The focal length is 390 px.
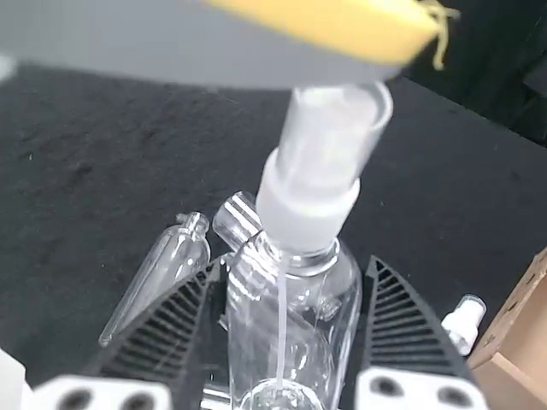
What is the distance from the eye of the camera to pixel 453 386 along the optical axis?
3.03 inches

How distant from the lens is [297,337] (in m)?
0.115

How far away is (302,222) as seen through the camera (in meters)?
0.090

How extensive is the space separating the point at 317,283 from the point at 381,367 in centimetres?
2.9

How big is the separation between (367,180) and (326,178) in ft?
0.935

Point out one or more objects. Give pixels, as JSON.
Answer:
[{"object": "clear bottle", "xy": [295, 283]}]

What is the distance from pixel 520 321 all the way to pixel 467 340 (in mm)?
67

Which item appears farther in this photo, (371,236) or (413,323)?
(371,236)

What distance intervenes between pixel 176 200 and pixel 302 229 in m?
0.253

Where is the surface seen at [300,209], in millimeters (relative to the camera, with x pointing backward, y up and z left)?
(-88, -2, -7)

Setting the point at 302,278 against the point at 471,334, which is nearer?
the point at 302,278

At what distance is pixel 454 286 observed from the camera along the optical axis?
29.5 cm

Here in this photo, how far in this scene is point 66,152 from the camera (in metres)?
0.356

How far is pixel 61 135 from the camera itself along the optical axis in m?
0.369

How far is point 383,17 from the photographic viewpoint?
0.206 ft

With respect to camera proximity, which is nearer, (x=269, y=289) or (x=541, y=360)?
(x=269, y=289)

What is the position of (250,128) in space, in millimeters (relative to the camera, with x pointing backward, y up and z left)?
(-389, 72, 17)

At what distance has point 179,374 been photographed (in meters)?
0.085
